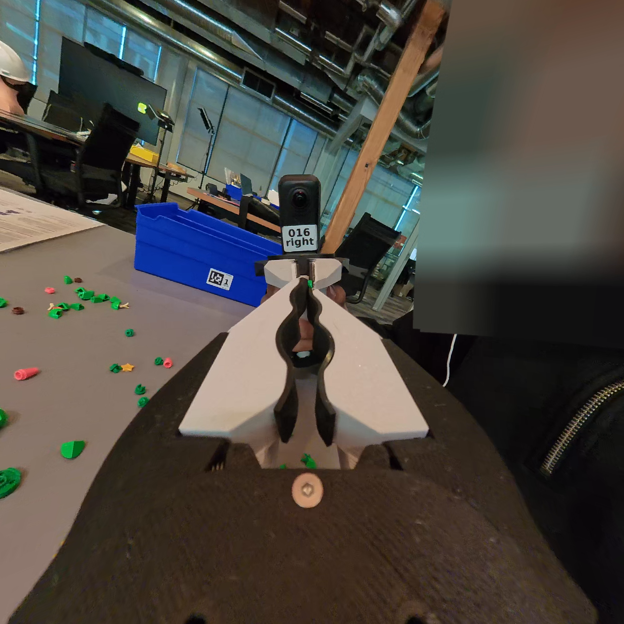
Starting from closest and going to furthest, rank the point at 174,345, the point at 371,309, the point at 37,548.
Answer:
the point at 37,548 < the point at 174,345 < the point at 371,309

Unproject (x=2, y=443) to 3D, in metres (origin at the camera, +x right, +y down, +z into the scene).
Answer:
(-0.185, 0.078, 0.157)

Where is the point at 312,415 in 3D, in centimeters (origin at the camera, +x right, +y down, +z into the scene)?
(0.1, 11.5, 29.2)

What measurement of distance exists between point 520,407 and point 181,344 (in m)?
0.34

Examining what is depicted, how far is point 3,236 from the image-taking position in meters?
0.36

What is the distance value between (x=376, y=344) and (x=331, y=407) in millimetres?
31

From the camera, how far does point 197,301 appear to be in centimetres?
42.6

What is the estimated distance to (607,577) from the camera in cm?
13.6

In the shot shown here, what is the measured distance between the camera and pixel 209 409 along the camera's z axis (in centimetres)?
6.9

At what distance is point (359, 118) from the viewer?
384.8cm

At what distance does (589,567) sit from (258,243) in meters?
0.65

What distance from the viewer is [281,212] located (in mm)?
285

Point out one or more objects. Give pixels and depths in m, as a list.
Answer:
- grey table (84, 354): 0.239 m
- paper sheet (33, 219): 0.443 m
- blue bin (202, 250): 0.433 m
- pink cone (26, 373): 0.195 m

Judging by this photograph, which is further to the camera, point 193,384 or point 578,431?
point 578,431

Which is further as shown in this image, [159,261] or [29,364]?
[159,261]

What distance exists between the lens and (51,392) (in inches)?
7.71

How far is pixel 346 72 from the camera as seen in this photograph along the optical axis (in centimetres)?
352.0

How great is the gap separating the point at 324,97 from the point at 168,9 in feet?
8.26
